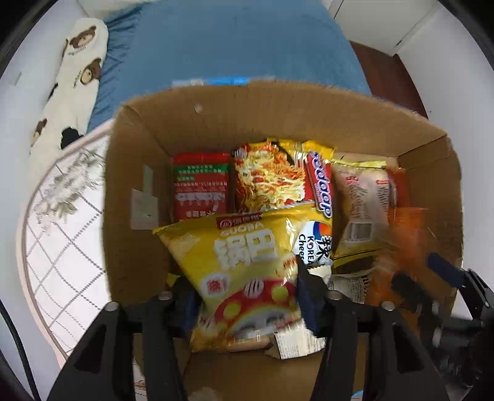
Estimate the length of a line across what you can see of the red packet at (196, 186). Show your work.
Real size ≈ 5.6 cm
Edge pixels: (173, 187), (229, 186)
Apparent size = sqrt((229 - 173)^2 + (187 - 186)^2) = 56 px
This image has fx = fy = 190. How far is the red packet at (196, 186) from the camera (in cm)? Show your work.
Distance from the camera = focal length * real size / apparent size = 190 * 5.6 / 56 = 19.0 cm
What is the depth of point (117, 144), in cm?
9.2
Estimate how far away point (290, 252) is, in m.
0.096
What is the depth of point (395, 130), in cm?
13.9
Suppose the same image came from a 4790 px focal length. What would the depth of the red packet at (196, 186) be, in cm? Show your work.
Distance from the camera = focal length * real size / apparent size = 4790 * 5.6 / 56 = 479.0 cm
